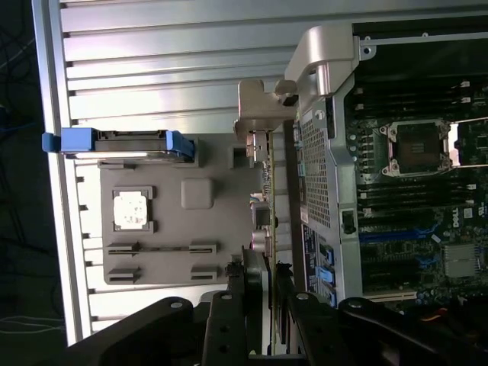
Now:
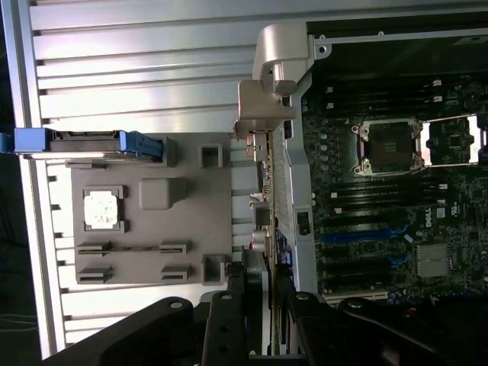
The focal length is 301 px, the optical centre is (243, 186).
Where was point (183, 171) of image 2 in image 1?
[211, 171]
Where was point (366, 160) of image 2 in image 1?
[394, 161]
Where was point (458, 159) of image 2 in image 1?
[485, 160]
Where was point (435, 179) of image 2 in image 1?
[462, 180]
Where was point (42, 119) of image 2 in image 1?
[71, 120]
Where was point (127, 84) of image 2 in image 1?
[156, 85]
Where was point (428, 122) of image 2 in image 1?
[457, 123]
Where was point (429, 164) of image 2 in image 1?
[458, 164]
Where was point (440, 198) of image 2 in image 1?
[468, 199]
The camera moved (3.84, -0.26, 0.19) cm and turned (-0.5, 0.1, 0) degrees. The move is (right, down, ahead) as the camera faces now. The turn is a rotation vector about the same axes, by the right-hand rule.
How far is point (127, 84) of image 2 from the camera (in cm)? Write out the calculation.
Same point in image 1: (156, 85)
Lens distortion: small
Without the rotation = (156, 85) rotated by (0.5, -0.1, 0) degrees = (155, 82)
Shift in x = 155 − 127 = 28 px
Pixels from centre = 155 − 243 = -88 px
Depth = (focal length × move right − pixels from centre × move ahead) / shift = (301 × 3.84 − (-88) × 0.19) / 28 = (1155.84 − (-16.72)) / 28 = 1172.56 / 28 = 41.9 cm
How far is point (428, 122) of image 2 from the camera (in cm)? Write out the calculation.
Same point in image 1: (457, 123)
Lens distortion: small
Without the rotation = (457, 123) rotated by (0.5, -0.1, 0) degrees = (457, 120)
Shift in x = 457 − 428 = 29 px
Pixels from centre = 457 − 243 = 214 px
Depth = (focal length × move right − pixels from centre × move ahead) / shift = (301 × 3.84 − 214 × 0.19) / 29 = (1155.84 − 40.66) / 29 = 1115.18 / 29 = 38.5 cm
